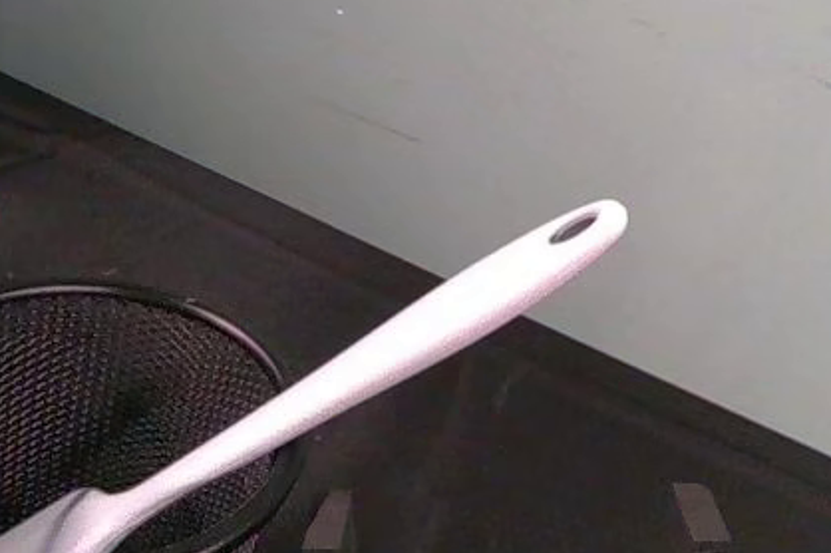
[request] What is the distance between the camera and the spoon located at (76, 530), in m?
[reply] About 0.191 meters
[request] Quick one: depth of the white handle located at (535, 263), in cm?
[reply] About 15.4 centimeters
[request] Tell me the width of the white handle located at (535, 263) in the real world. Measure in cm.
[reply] About 1.2 centimeters
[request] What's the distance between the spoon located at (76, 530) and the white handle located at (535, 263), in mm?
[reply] About 134 millimeters
